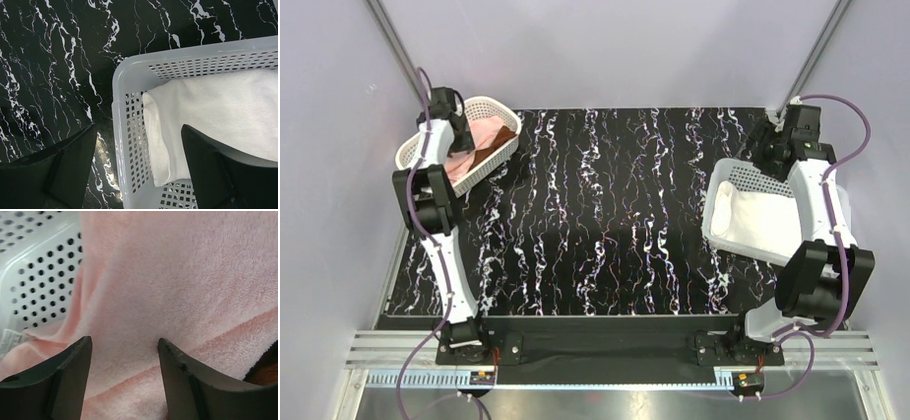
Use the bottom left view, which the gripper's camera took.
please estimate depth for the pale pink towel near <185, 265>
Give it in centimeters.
Roughly 14.7 cm from the viewpoint.
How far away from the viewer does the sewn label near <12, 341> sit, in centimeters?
Estimated at 20.2 cm.
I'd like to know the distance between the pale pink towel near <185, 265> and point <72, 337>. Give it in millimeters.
My estimate is 102 mm.
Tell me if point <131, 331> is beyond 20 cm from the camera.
nope
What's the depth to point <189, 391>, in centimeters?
Looks like 7.9 cm.
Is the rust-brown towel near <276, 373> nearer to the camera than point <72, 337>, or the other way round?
Looks like the rust-brown towel near <276, 373>.
